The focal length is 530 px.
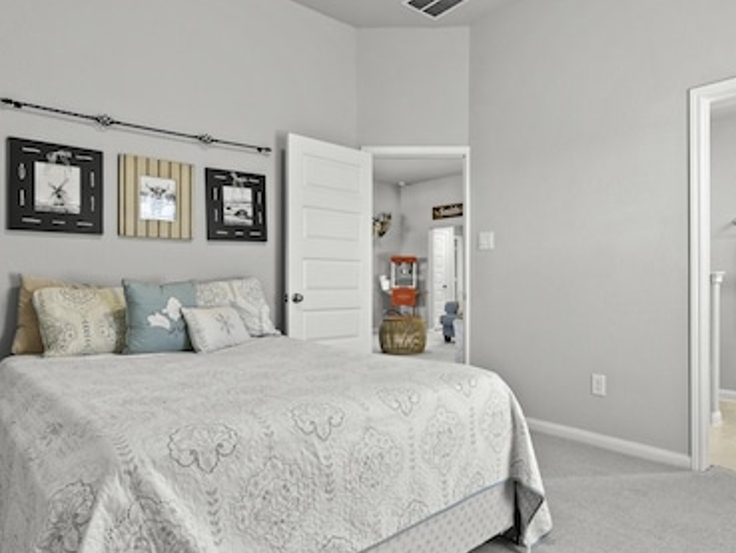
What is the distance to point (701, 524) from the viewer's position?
2220 millimetres

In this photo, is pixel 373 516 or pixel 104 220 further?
pixel 104 220

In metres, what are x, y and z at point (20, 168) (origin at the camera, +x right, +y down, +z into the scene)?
(-1.75, -0.55, 2.83)

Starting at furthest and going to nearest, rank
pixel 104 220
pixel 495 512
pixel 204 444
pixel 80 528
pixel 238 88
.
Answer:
1. pixel 238 88
2. pixel 104 220
3. pixel 495 512
4. pixel 204 444
5. pixel 80 528

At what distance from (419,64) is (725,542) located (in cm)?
367

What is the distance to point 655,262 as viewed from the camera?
10.1 feet

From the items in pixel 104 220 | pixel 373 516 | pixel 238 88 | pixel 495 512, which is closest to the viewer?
pixel 373 516

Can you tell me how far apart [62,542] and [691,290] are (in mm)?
3105

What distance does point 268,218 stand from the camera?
381cm

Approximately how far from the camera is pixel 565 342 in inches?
139

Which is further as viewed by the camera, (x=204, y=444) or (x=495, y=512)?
(x=495, y=512)

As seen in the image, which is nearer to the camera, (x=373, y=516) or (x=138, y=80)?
(x=373, y=516)

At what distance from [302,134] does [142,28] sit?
1213mm

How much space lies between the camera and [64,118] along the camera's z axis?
2987 millimetres

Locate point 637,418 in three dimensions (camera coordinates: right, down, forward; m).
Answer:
(1.66, 0.87, 3.15)

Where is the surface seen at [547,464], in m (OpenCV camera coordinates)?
(1.05, 1.09, 3.00)

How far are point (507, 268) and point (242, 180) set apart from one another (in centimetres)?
200

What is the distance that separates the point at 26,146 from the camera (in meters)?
2.85

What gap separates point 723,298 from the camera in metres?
4.76

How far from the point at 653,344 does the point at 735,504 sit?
0.96 meters

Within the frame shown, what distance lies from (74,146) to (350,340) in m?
2.16

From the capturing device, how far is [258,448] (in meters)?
1.37

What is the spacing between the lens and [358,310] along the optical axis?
13.5 ft
